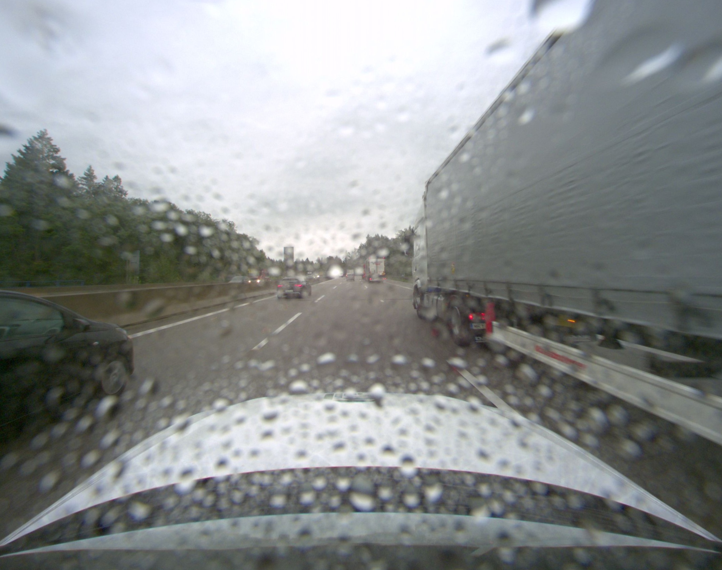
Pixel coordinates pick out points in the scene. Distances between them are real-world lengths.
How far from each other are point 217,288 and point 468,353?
523 inches

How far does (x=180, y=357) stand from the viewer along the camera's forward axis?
5870mm

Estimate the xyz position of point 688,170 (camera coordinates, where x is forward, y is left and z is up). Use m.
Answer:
(2.08, -2.03, 0.71)

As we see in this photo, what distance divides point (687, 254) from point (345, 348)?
5330 mm

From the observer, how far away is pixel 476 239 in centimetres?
506

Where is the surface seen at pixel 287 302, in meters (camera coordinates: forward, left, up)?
(18.36, 4.22, -0.95)

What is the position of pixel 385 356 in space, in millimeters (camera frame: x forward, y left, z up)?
(5938, -425, -1267)

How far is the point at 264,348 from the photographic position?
668 centimetres

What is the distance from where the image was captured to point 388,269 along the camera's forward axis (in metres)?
50.6

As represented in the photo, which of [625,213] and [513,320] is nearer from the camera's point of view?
[625,213]

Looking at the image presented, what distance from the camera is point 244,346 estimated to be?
22.6 feet

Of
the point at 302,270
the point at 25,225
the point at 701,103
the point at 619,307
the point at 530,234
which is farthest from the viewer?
the point at 25,225

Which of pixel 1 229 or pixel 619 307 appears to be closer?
pixel 619 307

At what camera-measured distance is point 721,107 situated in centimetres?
190

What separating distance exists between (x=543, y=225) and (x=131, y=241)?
283 feet

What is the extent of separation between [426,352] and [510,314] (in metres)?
2.00

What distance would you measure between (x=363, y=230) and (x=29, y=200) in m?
58.3

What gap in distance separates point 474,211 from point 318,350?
153 inches

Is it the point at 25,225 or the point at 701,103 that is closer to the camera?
the point at 701,103

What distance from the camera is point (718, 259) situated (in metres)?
1.98

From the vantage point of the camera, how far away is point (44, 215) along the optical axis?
2171 inches

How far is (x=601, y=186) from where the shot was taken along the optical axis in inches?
111

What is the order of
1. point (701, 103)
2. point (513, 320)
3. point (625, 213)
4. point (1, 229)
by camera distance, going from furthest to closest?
point (1, 229) > point (513, 320) > point (625, 213) > point (701, 103)
